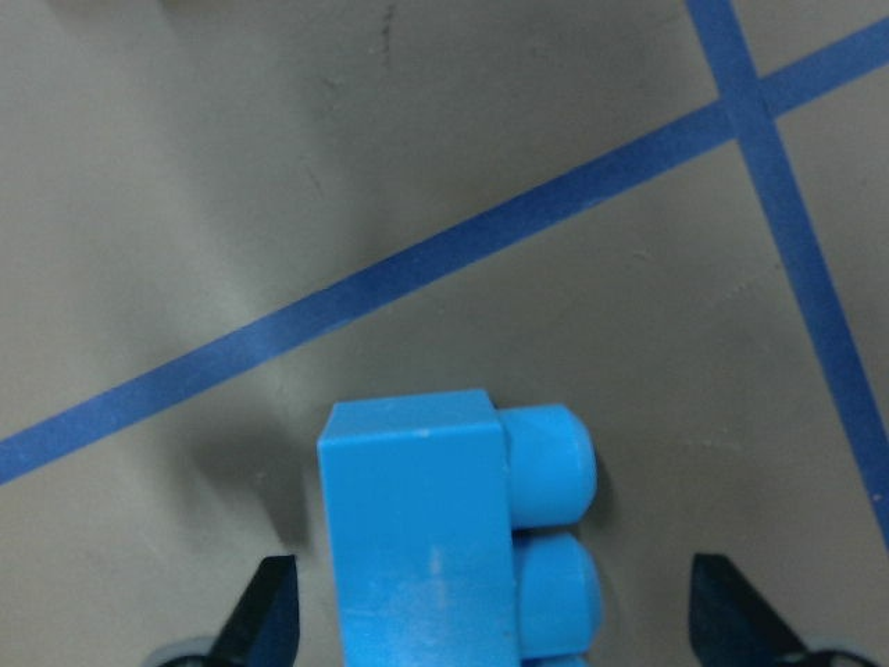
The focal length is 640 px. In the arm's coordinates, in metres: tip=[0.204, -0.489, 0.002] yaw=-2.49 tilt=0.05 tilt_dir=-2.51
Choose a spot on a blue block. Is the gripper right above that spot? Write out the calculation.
Blue block: at (416, 528)
Going straight down, the gripper lands at: (498, 567)
Error right in the picture: about -0.019 m
Error up in the picture: about 0.022 m
Picture right, in the arm's axes = (cos(yaw), sin(yaw)) = (cos(-2.49), sin(-2.49)) = (-0.795, -0.606)
Picture up, in the arm's axes = (-sin(yaw), cos(yaw)) = (0.606, -0.795)
Move = error right * picture right + error up * picture up = -0.019 * (-0.795, -0.606) + 0.022 * (0.606, -0.795) = (0.028, -0.006) m
Goal = tip + move = (0.204, -0.489) + (0.028, -0.006) = (0.232, -0.495) m
Distance to move = sqrt(0.028^2 + (-0.006)^2) = 0.029 m
Lined up (within 0.02 m)? 0.029 >= 0.02, so no
